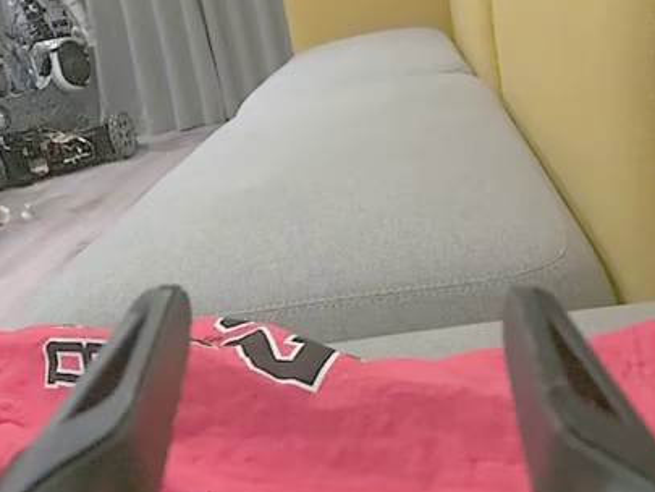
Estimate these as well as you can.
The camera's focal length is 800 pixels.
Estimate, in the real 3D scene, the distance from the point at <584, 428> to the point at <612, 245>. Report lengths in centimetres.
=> 65.2 cm.
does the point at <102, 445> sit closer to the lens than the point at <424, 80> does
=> Yes.
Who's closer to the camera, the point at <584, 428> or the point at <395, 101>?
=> The point at <584, 428>.
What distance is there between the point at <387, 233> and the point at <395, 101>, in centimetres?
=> 66.6 cm.
